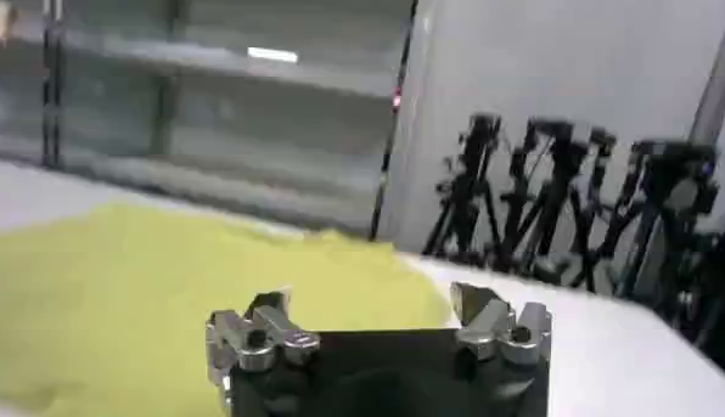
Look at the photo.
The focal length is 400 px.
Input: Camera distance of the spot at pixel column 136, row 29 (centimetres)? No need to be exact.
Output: 132 centimetres.
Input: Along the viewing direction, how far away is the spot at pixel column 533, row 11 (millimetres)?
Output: 1455 millimetres.
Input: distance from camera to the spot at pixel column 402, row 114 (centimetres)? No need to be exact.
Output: 101 centimetres.
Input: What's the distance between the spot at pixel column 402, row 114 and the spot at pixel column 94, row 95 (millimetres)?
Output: 936 millimetres.
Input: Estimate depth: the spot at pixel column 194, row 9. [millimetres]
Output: 1522 millimetres.
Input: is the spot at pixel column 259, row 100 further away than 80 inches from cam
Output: No.
